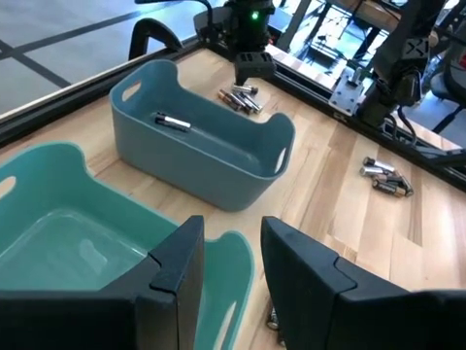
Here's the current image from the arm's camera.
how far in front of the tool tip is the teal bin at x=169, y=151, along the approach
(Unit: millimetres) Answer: It's 220mm.
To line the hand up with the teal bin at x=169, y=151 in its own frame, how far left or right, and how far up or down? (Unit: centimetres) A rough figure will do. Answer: The gripper should go 5cm left and 3cm down.
